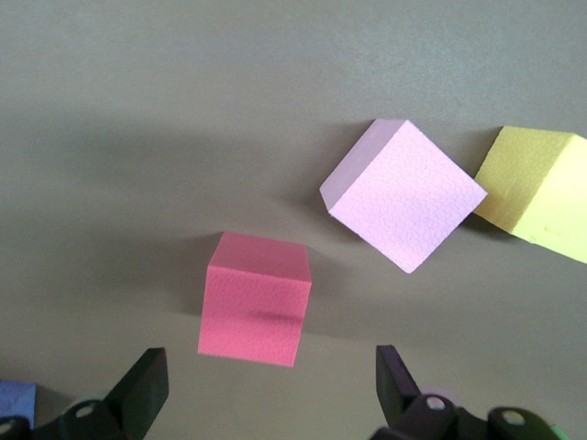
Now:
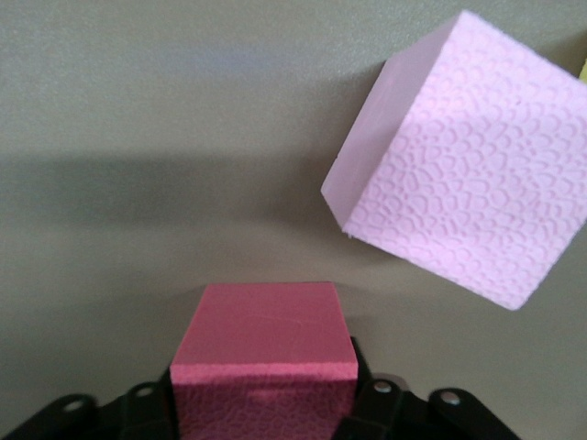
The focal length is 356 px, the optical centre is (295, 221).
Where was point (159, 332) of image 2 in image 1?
[194, 258]
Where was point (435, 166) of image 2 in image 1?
[380, 189]
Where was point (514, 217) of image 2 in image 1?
[415, 224]
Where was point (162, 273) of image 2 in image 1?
[207, 220]
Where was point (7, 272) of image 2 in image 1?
[106, 199]
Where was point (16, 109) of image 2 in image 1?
[142, 99]
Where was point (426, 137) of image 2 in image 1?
[378, 174]
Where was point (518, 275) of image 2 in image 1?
[413, 254]
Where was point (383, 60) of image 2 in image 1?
[373, 119]
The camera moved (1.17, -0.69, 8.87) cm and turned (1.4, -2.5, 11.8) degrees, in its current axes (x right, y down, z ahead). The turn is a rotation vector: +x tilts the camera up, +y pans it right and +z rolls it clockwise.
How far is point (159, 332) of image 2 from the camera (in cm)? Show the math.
Same point in image 1: (194, 258)
Lens distortion: small
Without the rotation = (194, 258) rotated by (-1.4, 2.5, -11.8) degrees = (221, 284)
Shift in x = 221 - 159 = 62 px
Pixels from centre = 221 - 295 = -74 px
Depth = (focal length * move right - pixels from centre * move ahead) / shift = (356 * 1.17 - (-74) * 8.87) / 62 = (416.52 - (-656.38)) / 62 = 1072.9 / 62 = 17.3 cm
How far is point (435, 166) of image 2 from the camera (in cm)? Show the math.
Same point in image 1: (380, 189)
Lens distortion: small
Without the rotation = (380, 189) rotated by (-1.4, 2.5, -11.8) degrees = (389, 179)
Shift in x = 389 - 435 = -46 px
Pixels from centre = 389 - 295 = 94 px
Depth = (focal length * move right - pixels from centre * move ahead) / shift = (356 * 1.17 - 94 * 8.87) / (-46) = (416.52 - 833.78) / (-46) = -417.26 / (-46) = 9.1 cm
